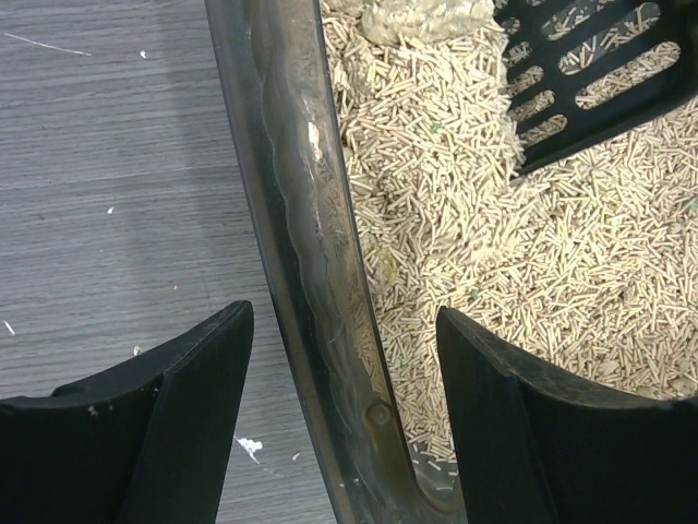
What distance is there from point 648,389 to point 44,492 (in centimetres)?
23.2

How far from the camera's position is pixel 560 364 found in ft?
0.63

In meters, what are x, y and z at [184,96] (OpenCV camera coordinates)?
(-0.075, -0.077, 0.193)

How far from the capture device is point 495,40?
0.592ft

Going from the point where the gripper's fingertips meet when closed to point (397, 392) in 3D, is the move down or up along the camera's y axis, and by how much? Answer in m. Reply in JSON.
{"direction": "down", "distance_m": 0.042}

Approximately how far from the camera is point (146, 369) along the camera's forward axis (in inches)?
3.36

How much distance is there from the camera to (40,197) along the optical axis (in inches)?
7.41

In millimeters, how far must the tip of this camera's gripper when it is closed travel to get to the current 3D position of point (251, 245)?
69

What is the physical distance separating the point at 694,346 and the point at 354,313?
0.18 m

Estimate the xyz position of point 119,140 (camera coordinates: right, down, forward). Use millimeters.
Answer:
(-104, -56, 191)

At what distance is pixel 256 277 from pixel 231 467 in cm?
9.0

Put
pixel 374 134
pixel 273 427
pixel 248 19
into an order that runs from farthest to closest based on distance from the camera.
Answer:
pixel 273 427
pixel 374 134
pixel 248 19

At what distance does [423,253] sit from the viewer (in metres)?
0.18

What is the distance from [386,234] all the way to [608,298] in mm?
108

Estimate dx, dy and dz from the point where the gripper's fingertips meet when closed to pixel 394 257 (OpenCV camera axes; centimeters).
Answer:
(2.2, -2.0, 3.4)

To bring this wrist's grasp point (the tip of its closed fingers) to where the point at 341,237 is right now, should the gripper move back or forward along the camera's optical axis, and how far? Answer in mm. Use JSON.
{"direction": "back", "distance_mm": 34}

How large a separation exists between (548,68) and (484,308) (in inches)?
4.09

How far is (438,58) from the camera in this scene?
176mm

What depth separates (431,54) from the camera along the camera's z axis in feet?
0.58

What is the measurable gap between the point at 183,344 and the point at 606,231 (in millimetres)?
185

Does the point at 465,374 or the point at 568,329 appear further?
the point at 568,329

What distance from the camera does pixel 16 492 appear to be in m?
0.05

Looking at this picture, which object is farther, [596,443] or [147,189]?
[147,189]

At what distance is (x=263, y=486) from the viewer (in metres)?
0.20

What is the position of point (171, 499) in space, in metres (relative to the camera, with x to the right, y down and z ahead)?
(-0.035, 0.046, 0.082)

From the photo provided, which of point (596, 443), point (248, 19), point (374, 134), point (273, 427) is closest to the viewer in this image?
point (596, 443)

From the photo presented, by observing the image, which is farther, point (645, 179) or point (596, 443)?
point (645, 179)
